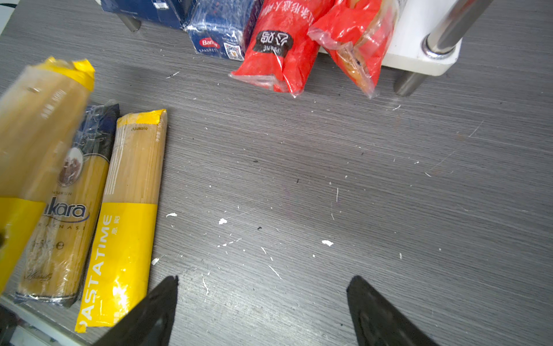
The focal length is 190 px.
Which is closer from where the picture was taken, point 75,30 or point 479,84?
point 479,84

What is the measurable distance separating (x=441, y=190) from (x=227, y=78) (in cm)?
32.1

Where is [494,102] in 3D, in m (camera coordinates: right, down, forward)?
(0.286, -0.083, 0.241)

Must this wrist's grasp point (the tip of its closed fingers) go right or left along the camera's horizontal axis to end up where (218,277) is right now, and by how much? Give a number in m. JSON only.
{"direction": "left", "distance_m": 0.057}

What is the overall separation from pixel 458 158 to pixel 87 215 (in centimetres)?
49.3

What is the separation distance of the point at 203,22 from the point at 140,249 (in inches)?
10.22

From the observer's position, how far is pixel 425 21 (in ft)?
0.672

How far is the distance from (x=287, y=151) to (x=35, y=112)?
11.00 inches

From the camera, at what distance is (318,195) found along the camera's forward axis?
0.816 ft

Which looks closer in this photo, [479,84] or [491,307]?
[491,307]

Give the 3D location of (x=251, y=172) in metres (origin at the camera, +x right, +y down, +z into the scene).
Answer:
(-0.019, -0.002, 0.268)

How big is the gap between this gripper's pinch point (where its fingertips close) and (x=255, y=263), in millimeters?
159

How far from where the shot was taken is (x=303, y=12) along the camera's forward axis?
18.2 cm

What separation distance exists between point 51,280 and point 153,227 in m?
0.141

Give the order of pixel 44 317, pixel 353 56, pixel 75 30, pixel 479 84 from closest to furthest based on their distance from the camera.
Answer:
pixel 353 56 < pixel 479 84 < pixel 44 317 < pixel 75 30

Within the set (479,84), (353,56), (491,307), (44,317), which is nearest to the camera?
(353,56)

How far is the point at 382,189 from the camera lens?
23.9 centimetres

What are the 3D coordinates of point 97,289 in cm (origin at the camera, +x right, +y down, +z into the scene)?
(-20.4, 13.2, 23.6)

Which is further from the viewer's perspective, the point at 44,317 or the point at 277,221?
the point at 44,317

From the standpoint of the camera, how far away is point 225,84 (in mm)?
303

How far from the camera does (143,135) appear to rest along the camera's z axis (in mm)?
274

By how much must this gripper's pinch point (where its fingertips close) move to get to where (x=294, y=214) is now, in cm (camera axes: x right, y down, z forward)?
(4.0, -0.2, 15.4)

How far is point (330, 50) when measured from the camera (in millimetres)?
182

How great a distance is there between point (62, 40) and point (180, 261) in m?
0.465

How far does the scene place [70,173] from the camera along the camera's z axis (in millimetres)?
281

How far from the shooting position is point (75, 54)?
36.3 centimetres

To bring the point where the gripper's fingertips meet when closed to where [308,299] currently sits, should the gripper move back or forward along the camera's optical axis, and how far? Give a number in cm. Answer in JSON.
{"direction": "forward", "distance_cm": 13.2}
